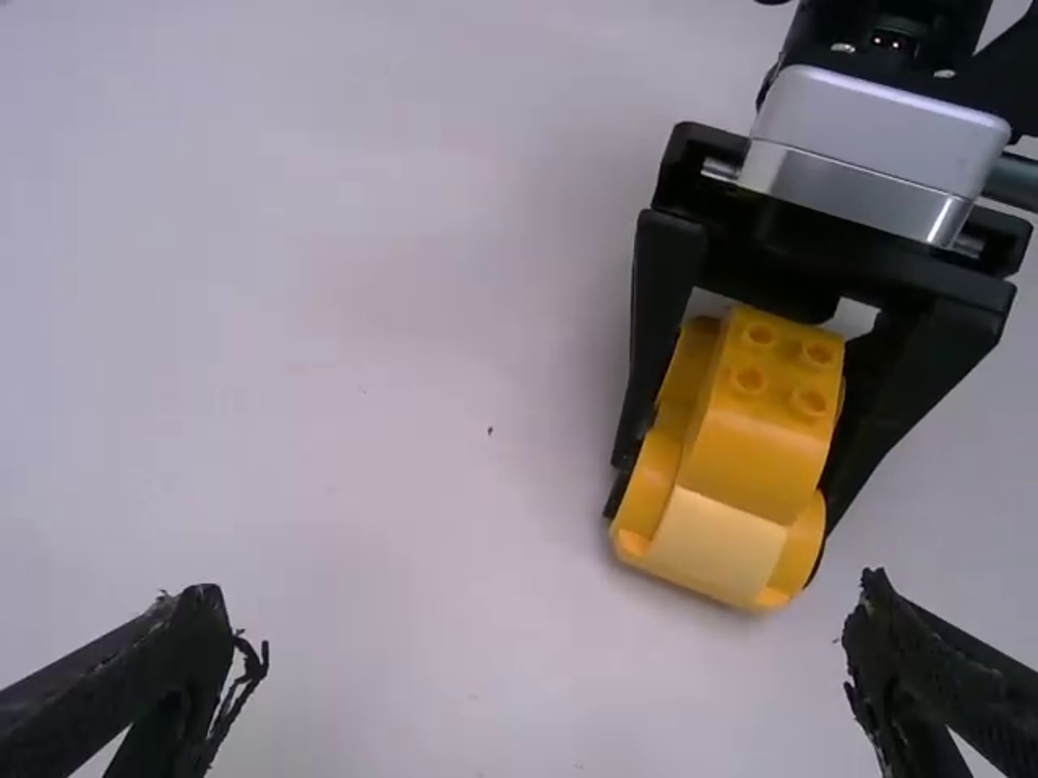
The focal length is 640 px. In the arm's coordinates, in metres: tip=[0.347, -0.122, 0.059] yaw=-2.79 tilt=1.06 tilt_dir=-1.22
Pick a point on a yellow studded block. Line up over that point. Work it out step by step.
Yellow studded block: pixel (722, 509)
Where the gripper would land: (536, 716)
Error right in the picture: about 0.050 m
Error up in the picture: about 0.046 m
Picture right, in the arm's axes = (cos(yaw), sin(yaw)) = (cos(-2.79), sin(-2.79)) = (-0.939, -0.344)
Picture up, in the arm's axes = (-sin(yaw), cos(yaw)) = (0.344, -0.939)
Move = error right * picture right + error up * picture up = 0.050 * (-0.939, -0.344) + 0.046 * (0.344, -0.939) = (-0.031, -0.060) m
New position = tip + move = (0.347, -0.122) + (-0.031, -0.060) = (0.316, -0.182) m
Length of the move = sqrt((-0.031)^2 + (-0.060)^2) = 0.068 m
Lined up to begin with (within 0.02 m)? 0.068 >= 0.02, so no
